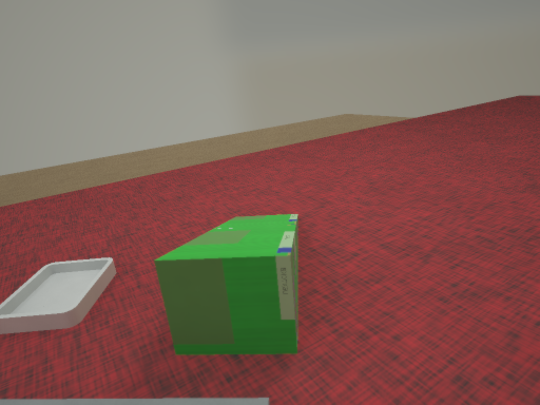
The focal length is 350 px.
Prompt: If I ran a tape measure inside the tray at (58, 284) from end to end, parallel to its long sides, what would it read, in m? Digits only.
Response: 0.061

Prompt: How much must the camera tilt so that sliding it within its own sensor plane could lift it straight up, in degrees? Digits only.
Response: 20

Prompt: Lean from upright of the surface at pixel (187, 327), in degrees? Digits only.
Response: 0

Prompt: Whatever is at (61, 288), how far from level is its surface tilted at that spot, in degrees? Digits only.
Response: 0

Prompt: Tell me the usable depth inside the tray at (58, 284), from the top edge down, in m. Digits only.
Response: 0.008

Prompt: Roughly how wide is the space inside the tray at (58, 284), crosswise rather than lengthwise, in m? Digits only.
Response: 0.047

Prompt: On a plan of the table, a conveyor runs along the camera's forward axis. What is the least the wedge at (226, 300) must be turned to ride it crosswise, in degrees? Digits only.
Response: 86

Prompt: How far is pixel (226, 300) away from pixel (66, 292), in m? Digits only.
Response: 0.145

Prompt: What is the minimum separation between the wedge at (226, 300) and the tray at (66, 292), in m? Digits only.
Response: 0.072

